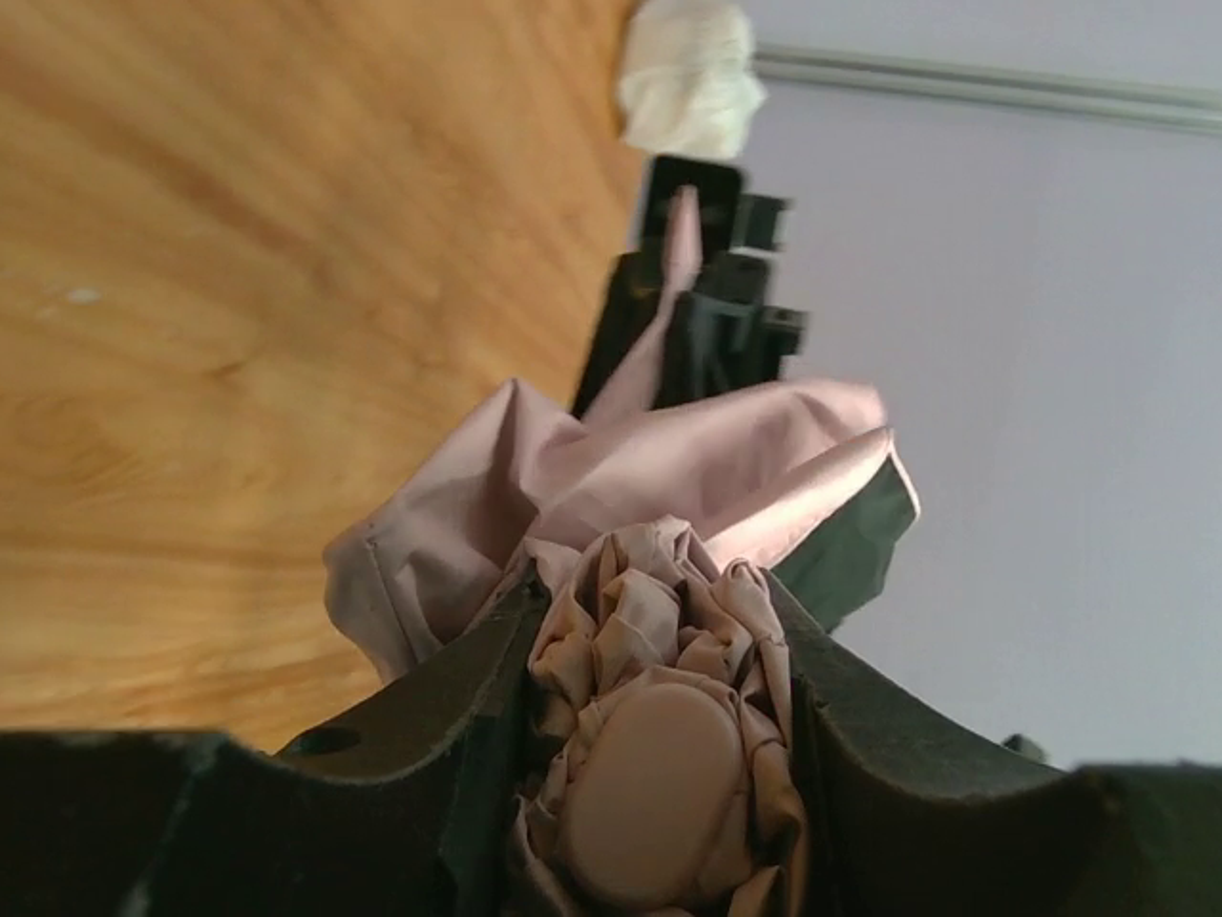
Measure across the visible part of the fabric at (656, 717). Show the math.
Physical size: about 2.4 cm
Edge pixels: (540, 716), (790, 719)
Apparent size = sqrt((790 - 540)^2 + (719 - 716)^2) = 250 px
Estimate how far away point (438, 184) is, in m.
0.48
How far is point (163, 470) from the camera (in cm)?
32.4
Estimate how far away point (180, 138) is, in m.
0.30
